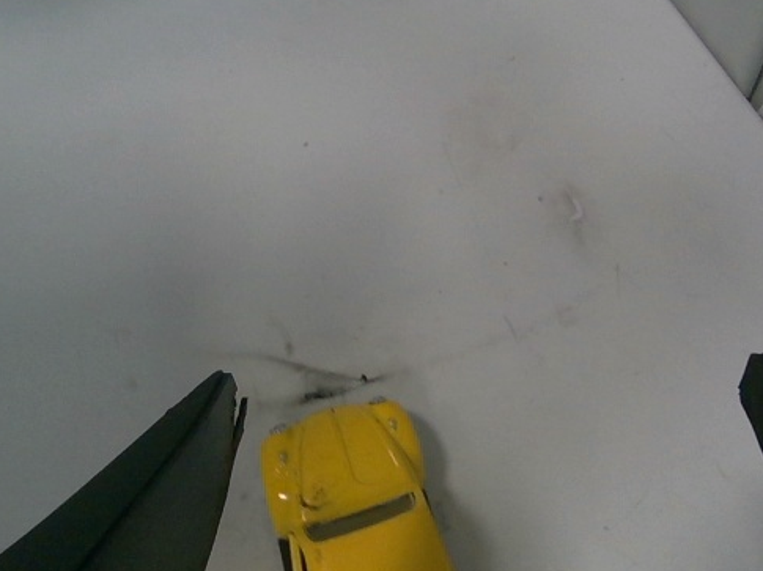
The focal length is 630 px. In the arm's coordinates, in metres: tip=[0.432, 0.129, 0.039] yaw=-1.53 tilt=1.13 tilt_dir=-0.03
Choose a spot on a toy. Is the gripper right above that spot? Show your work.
Toy: pixel (353, 496)
Where the gripper would land: (395, 490)
Offset right in the image ≈ -0.011 m
Offset up in the image ≈ -0.003 m
Image right, in the arm's axes = (cos(yaw), sin(yaw)) = (cos(-1.53), sin(-1.53)) = (0.041, -0.999)
Image up, in the arm's axes = (-sin(yaw), cos(yaw)) = (0.999, 0.041)
Move = offset right * image right + offset up * image up = -0.011 * (0.041, -0.999) + (-0.003) * (0.999, 0.041) = (-0.003, 0.011) m
New position = tip + move = (0.432, 0.129) + (-0.003, 0.011) = (0.429, 0.140) m
Length of the move = sqrt((-0.003)^2 + 0.011^2) = 0.011 m
Lined up (within 0.02 m)? 0.011 < 0.02, so yes
